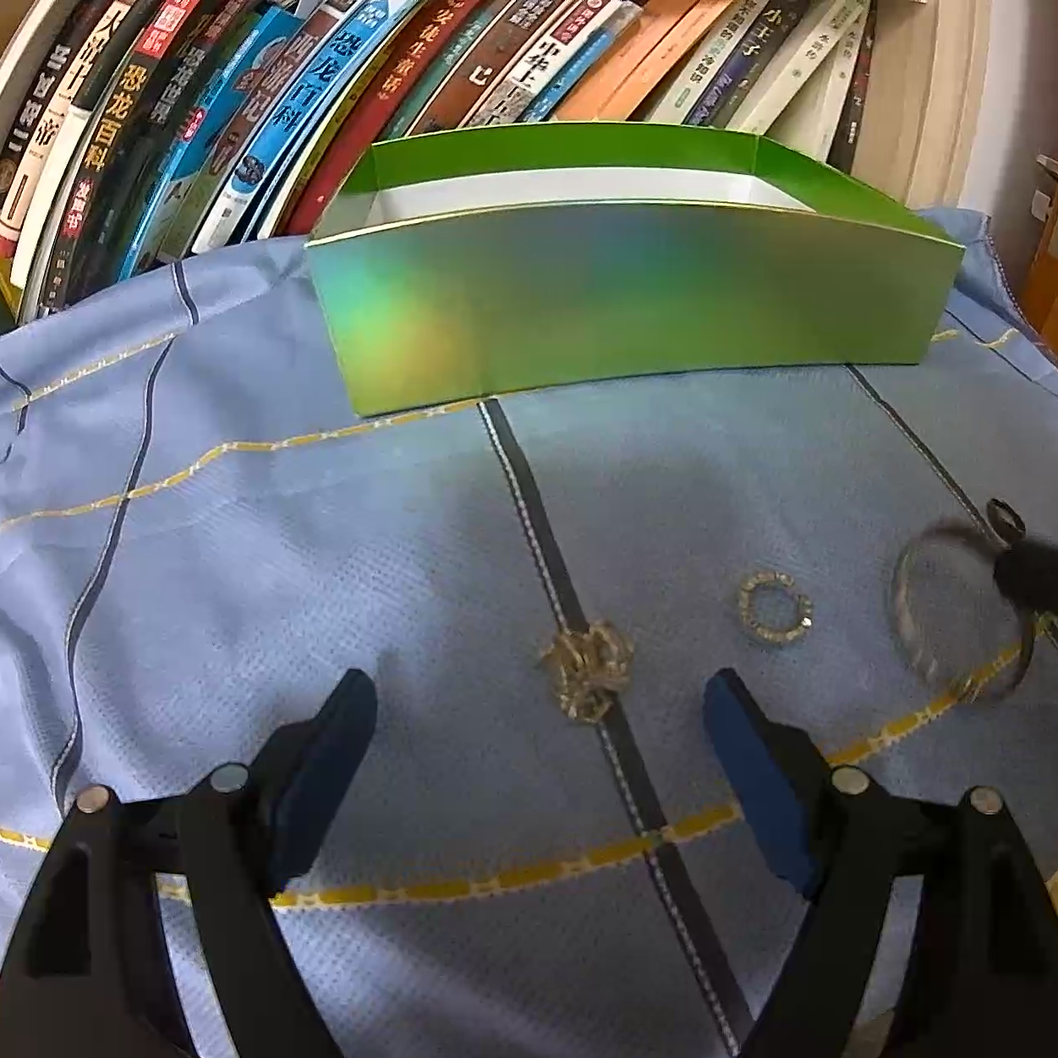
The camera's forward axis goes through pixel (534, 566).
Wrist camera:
Operator: Give the position of the small gold charm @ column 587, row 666 in the camera frame (x forward, y right, z down), in millimeters.
Robot: (122, 12, 31)
